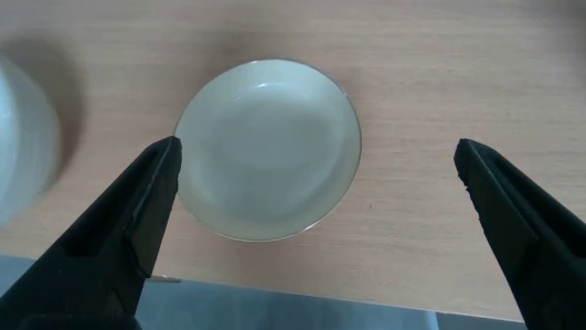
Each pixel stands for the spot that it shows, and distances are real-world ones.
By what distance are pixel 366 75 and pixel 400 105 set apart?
4.1 centimetres

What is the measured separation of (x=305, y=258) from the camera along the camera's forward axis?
0.284 metres

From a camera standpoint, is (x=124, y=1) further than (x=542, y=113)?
Yes

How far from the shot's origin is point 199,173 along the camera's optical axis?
30.2 centimetres

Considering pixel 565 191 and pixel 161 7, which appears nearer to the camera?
pixel 565 191

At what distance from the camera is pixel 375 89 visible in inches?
12.41

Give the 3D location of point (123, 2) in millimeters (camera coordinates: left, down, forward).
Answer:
(187, -179, 393)

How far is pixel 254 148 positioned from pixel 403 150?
0.410 feet

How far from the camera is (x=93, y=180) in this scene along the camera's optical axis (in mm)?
342

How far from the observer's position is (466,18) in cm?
32.1

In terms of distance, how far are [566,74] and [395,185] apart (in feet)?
0.554

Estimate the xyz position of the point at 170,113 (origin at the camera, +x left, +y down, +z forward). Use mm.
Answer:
(118, -50, 349)

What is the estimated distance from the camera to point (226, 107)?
0.320 metres

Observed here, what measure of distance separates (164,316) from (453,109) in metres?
1.019

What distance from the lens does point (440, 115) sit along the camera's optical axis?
299 millimetres

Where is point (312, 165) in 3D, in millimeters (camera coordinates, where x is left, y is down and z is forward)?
(-17, 0, 302)

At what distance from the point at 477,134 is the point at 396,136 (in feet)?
0.208

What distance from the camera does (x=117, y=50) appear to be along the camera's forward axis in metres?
0.380

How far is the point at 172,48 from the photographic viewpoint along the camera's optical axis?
0.368 metres

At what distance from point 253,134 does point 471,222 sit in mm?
189
